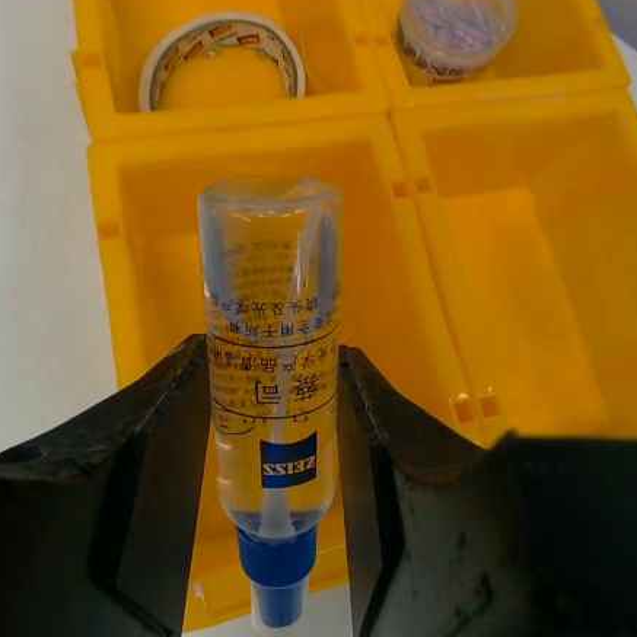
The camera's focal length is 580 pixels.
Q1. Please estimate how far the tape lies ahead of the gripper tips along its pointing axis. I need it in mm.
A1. 219

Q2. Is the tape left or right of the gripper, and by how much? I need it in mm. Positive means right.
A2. -42

